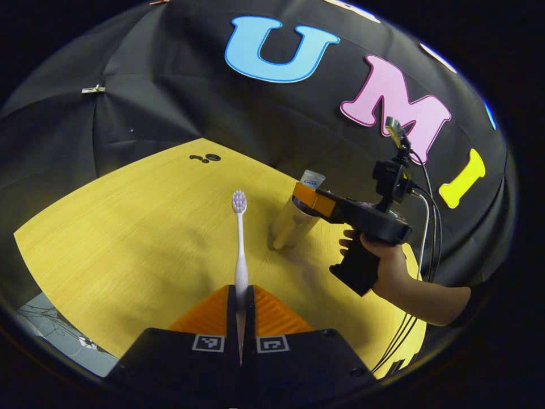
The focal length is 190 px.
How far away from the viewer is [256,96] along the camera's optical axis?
18.63 inches

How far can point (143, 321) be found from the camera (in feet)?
0.457

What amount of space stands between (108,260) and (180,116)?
2.012 feet

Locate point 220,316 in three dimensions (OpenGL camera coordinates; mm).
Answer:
(-27, -75, -84)

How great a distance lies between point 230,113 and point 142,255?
558 millimetres

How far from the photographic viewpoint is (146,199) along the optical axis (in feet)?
1.003

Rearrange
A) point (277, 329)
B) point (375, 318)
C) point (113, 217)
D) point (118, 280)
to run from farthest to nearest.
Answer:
1. point (375, 318)
2. point (113, 217)
3. point (118, 280)
4. point (277, 329)

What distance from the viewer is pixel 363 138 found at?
48.3 cm

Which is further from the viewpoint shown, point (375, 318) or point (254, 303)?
point (375, 318)

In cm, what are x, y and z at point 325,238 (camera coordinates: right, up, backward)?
(14.3, -9.9, -46.2)

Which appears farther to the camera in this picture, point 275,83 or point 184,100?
point 184,100

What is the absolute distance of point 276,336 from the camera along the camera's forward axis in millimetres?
64

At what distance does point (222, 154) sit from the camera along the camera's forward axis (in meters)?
0.633

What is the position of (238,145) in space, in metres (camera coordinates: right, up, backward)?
(-0.120, 0.252, -0.642)

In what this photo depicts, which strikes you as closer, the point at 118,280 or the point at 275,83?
the point at 118,280

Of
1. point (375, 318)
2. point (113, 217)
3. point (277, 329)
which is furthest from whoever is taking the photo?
point (375, 318)

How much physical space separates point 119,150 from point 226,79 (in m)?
0.495

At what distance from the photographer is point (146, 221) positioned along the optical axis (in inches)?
10.57

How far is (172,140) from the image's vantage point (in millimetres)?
602

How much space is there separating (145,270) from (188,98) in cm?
62.4

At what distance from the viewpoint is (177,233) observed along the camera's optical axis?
0.934ft

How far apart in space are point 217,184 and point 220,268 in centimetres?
27.3

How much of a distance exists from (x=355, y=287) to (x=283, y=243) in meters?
0.163
